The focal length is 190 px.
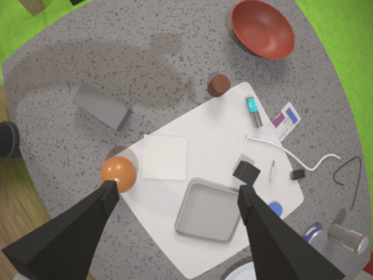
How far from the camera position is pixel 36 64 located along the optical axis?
0.332 metres

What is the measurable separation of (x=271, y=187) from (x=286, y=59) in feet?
1.035

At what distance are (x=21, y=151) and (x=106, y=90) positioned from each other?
25.8 cm

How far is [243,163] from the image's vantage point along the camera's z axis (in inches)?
14.20

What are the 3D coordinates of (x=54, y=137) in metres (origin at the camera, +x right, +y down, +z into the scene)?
(-0.282, -0.004, 0.339)

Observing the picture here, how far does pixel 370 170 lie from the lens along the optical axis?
4.241 ft

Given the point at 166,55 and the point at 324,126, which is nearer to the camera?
the point at 166,55

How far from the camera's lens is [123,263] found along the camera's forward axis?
1.153ft

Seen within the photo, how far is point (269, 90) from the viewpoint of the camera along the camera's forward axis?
0.394m

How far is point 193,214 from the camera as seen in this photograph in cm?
36.8

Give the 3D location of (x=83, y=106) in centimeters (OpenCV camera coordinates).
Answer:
(-19.1, -6.2, 31.5)

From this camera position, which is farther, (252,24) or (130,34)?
(252,24)

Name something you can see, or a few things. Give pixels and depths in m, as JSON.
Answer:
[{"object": "cylinder", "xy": [218, 86], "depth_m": 0.339}, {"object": "battery", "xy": [254, 112], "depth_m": 0.370}, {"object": "cube", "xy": [246, 172], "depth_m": 0.347}, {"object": "block", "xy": [102, 106], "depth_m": 0.319}, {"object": "plug", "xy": [272, 172], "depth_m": 0.384}, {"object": "cap", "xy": [276, 208], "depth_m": 0.381}]

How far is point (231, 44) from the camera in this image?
0.385 meters

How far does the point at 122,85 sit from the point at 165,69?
94 mm

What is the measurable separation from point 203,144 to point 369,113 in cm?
207.6

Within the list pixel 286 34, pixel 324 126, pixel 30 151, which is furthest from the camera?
pixel 324 126

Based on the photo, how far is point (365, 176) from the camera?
43.9cm
